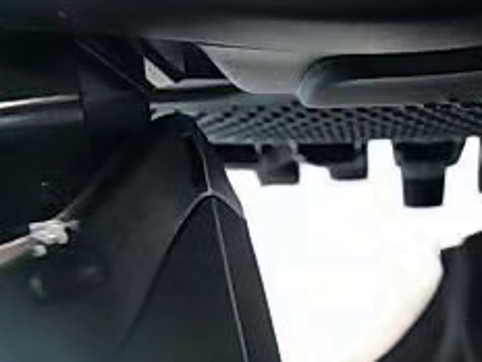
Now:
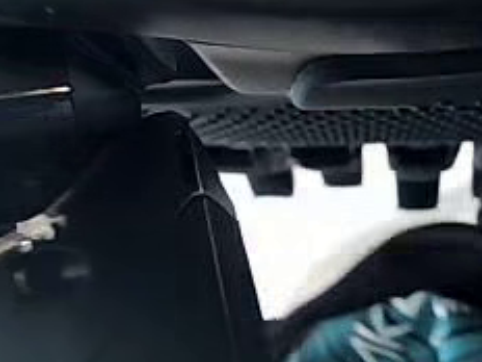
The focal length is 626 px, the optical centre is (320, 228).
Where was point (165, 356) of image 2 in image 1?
on the gripper
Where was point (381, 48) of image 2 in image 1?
on the gripper
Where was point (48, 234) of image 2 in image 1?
moved
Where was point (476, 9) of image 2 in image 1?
on the gripper
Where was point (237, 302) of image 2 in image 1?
on the gripper
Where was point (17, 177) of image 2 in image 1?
on the gripper
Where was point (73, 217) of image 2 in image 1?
on the gripper
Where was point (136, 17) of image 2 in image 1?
on the gripper
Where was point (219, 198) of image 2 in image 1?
on the gripper
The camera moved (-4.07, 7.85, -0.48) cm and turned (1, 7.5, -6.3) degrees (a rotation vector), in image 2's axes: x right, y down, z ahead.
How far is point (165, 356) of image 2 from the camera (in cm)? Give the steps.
In image 1: it moves with the camera, so can't triangulate
Depth ≈ 6.2 cm
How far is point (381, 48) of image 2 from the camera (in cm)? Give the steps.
In image 1: it moves with the camera, so can't triangulate
Depth ≈ 6.3 cm
